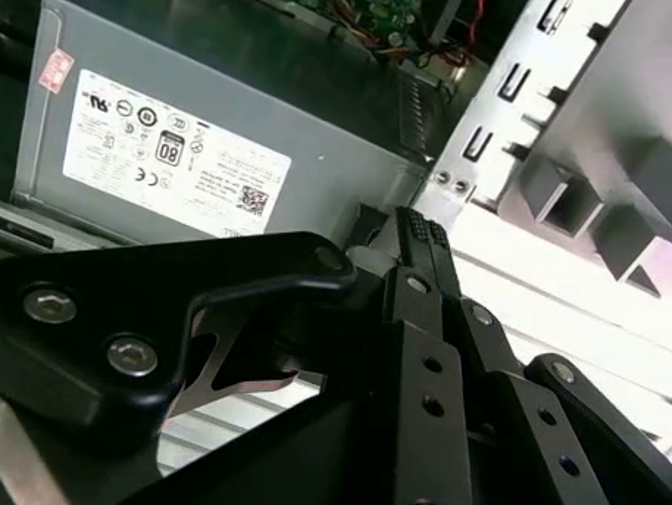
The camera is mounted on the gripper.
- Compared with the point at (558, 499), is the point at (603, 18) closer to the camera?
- no
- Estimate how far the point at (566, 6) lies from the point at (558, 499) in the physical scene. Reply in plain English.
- From the point at (558, 499) to the point at (566, 6) it is 14.5 centimeters.
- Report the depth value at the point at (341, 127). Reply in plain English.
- From the look of it, the point at (341, 127) is 20.8 centimeters from the camera.
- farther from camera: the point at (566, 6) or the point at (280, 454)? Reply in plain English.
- Of the point at (566, 6) and the point at (280, 454), the one with the larger depth is the point at (566, 6).
